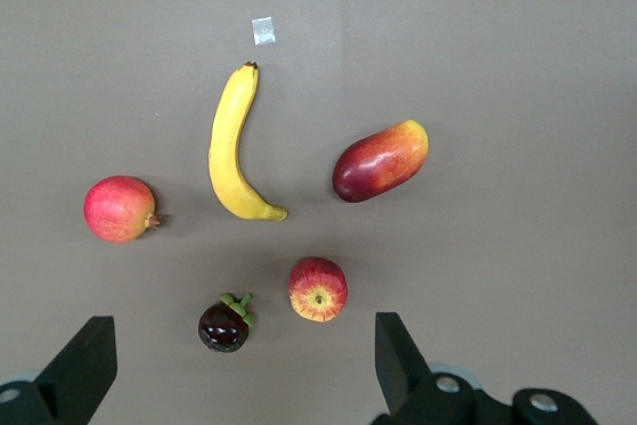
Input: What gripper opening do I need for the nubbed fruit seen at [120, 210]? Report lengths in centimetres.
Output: My estimate is 7.9 centimetres.
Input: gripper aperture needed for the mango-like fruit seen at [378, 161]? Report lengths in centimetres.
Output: Maybe 6.1 centimetres.
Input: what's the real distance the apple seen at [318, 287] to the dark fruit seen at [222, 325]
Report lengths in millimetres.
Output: Just about 122 millimetres.
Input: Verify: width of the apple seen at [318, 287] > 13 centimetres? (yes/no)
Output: no
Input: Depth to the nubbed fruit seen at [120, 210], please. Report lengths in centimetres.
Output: I'd say 48.5 centimetres.
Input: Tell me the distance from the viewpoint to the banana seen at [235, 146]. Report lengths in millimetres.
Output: 509 millimetres from the camera.
